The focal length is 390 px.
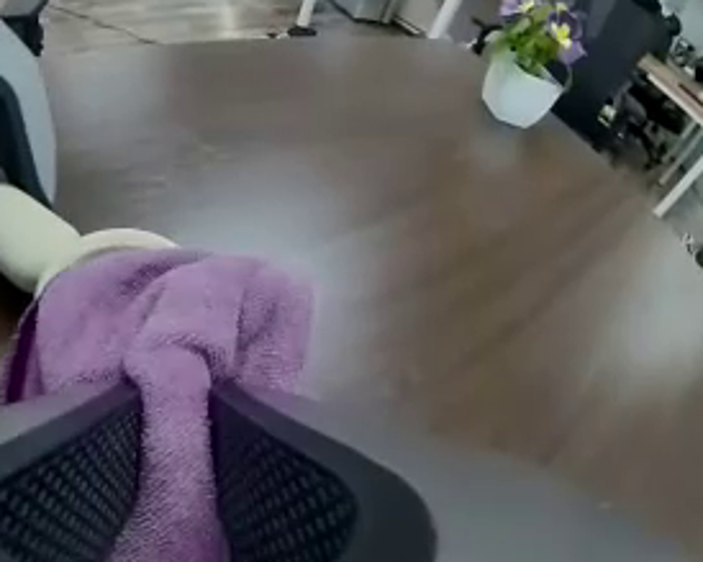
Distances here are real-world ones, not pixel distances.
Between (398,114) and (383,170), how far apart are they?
105 millimetres

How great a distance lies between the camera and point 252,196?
0.244 metres

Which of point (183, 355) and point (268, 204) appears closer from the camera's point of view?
point (183, 355)

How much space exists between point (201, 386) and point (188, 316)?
0.019m

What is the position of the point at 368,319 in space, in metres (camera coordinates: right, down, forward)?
(0.010, 0.021, 0.232)

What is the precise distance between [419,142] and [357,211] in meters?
0.133

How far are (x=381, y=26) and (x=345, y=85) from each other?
288.8 centimetres

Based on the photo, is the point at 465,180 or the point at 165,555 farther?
the point at 465,180

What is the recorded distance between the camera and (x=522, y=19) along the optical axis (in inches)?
15.22

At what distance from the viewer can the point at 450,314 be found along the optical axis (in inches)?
10.27

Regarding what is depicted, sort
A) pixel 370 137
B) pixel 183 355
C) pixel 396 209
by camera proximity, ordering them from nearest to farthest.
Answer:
pixel 183 355 < pixel 396 209 < pixel 370 137

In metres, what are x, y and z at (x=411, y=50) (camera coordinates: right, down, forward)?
(0.106, -0.316, 0.519)

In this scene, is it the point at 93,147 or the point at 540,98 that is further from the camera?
the point at 540,98

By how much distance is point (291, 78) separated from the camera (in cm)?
35.1

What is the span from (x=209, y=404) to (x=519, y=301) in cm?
25.2

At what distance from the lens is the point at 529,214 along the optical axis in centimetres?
37.0

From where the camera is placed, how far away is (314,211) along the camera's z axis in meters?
0.260

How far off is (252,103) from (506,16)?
0.314 m

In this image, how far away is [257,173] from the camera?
0.259 metres

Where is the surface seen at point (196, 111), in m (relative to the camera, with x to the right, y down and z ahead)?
(-0.115, -0.133, 0.269)

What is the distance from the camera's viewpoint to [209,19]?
76.70 inches

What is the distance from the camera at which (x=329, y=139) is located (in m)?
0.313

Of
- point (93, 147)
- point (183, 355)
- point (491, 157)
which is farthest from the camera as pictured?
point (491, 157)
